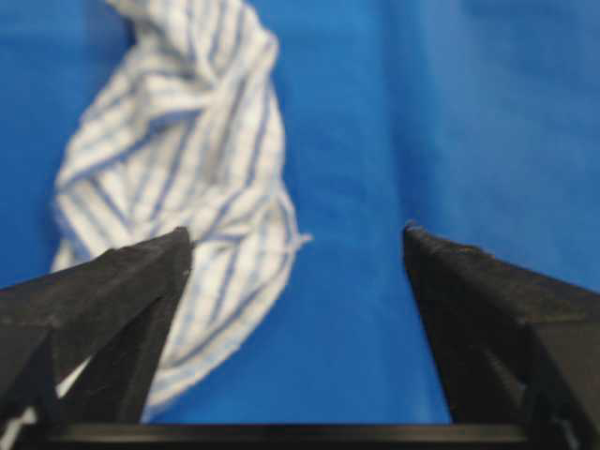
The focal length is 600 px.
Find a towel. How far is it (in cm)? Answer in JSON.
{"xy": [179, 159], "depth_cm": 33.4}
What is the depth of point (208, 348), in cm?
30.6
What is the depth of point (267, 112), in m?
0.337
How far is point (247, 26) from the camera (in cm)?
34.5
